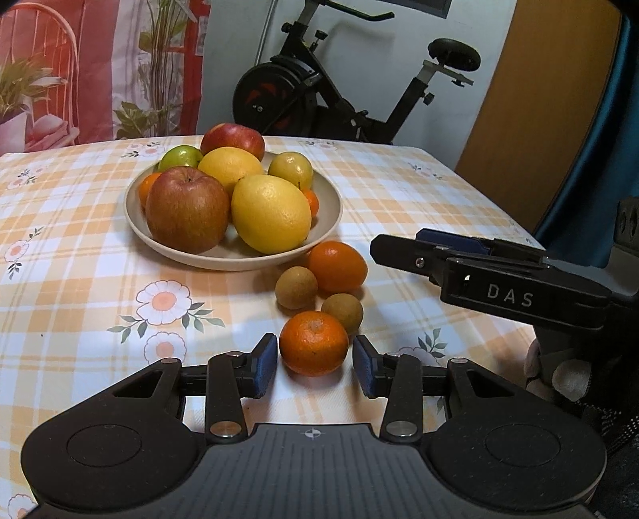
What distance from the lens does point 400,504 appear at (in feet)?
0.125

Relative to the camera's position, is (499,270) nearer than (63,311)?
Yes

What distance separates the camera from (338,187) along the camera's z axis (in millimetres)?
350

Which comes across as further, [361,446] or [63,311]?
[63,311]

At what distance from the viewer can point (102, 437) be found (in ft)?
0.155

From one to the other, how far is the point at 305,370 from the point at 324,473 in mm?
97

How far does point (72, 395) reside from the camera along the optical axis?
11.7cm

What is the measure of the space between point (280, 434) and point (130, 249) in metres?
0.211

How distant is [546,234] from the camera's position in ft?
2.250

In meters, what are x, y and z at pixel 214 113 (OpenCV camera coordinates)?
(-0.510, -0.818, 1.351)

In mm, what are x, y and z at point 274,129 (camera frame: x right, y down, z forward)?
(-181, -667, 1303)

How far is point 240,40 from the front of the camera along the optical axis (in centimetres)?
117.0

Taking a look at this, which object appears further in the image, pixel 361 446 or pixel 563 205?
pixel 563 205

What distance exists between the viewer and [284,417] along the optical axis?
146 millimetres

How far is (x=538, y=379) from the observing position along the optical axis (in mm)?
141

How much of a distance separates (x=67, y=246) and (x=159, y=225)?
10.7cm

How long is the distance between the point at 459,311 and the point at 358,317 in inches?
4.24
